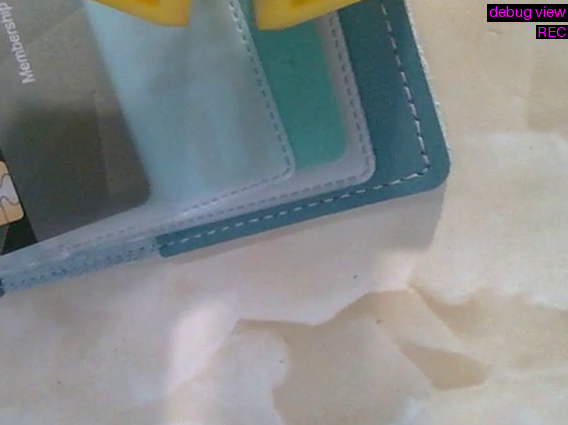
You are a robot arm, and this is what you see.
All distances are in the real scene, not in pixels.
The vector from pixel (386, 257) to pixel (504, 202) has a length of 22 mm.
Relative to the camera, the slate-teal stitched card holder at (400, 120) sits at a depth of 97 mm.
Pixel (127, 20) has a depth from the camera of 100 mm.
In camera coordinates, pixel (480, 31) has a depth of 94 mm.
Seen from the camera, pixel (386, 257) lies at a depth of 103 mm.
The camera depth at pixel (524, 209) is 96 mm.
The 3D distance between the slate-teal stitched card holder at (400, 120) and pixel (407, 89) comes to 5 mm.
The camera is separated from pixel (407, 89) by 97 mm.
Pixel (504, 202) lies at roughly 97 mm from the camera.
